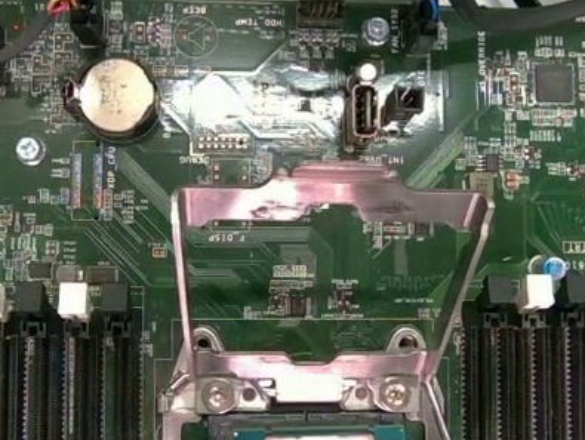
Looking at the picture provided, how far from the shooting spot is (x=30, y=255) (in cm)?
15.6

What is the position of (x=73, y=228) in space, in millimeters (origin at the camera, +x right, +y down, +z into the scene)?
(-59, 2, 158)

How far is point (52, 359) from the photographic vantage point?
5.88 inches

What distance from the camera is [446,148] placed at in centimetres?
16.8

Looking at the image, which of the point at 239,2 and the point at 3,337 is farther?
the point at 239,2

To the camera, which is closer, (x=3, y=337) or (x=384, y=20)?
(x=3, y=337)

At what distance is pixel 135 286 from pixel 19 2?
85 millimetres

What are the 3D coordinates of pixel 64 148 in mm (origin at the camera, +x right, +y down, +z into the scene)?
(-62, -19, 160)

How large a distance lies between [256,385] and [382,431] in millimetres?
36

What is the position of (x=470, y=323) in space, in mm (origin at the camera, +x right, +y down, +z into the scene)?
(49, 29, 161)

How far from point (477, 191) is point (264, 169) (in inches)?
2.36

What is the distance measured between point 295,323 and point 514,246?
66 millimetres

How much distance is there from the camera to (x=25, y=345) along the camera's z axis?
0.15 metres

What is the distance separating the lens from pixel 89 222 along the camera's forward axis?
6.23 inches

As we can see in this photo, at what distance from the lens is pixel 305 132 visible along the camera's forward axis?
16.6cm

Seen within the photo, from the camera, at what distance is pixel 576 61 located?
175 millimetres

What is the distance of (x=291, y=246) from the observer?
0.16 m

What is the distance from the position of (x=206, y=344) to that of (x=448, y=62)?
10.5cm

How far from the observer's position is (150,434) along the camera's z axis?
151 mm
